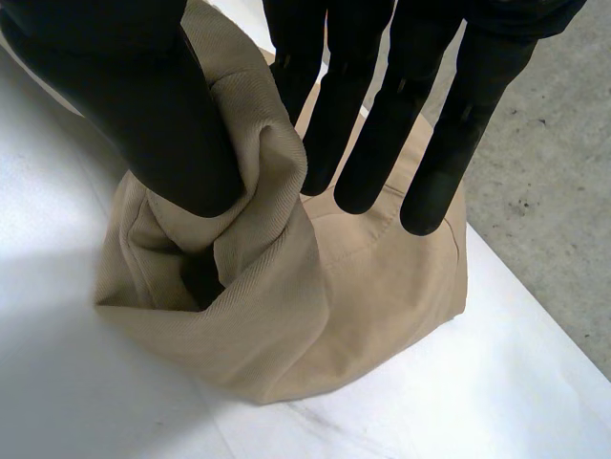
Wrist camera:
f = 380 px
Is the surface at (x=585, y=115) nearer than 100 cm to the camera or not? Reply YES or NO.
YES

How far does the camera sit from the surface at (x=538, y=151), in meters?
0.522 m

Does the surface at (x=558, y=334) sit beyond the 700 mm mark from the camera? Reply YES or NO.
NO

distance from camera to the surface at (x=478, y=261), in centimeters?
48.3 cm

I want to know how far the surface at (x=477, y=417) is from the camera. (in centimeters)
23.7 cm

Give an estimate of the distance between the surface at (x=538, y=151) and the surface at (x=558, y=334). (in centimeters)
24.9 cm

